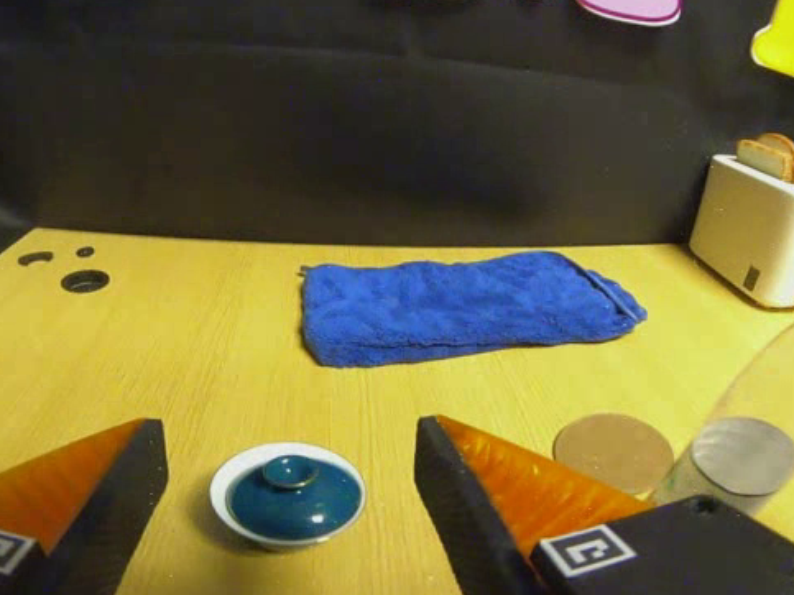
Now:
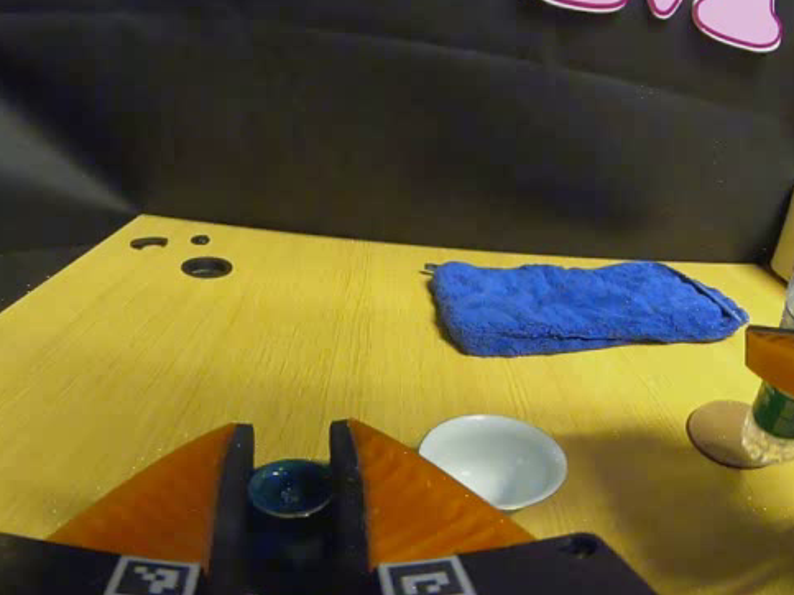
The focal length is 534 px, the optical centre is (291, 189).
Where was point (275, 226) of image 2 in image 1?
[161, 232]
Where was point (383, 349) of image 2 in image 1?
[238, 361]
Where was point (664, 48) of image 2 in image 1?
[542, 29]
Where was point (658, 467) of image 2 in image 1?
hidden
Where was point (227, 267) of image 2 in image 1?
[105, 279]
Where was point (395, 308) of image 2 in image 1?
[261, 315]
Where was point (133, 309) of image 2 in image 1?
[10, 328]
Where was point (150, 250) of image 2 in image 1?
[35, 266]
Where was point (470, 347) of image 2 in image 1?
[325, 358]
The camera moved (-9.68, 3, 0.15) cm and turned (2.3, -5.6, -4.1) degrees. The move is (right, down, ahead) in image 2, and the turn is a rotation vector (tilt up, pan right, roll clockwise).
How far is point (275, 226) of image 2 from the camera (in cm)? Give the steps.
Same point in image 1: (161, 232)
Lens distortion: too large to triangulate
Depth: about 70.1 cm
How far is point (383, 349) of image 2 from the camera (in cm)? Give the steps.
Same point in image 1: (238, 361)
Lens distortion: too large to triangulate
Depth: about 44.1 cm
